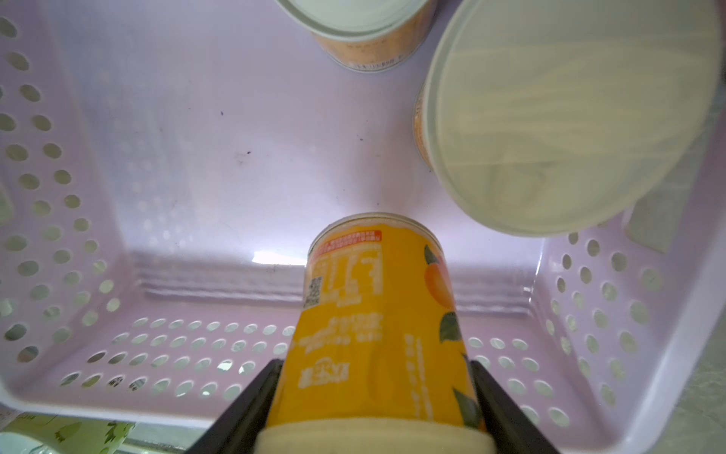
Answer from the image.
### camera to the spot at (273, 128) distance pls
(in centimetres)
Maybe 16.8 cm.

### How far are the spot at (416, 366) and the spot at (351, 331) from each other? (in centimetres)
My estimate is 1.9 cm.

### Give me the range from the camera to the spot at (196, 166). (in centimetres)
Its depth is about 18.1 cm.

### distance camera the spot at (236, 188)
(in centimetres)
It's roughly 18.3 cm from the lens.

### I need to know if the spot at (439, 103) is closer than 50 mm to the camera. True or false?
false

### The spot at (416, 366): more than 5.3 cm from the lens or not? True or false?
true

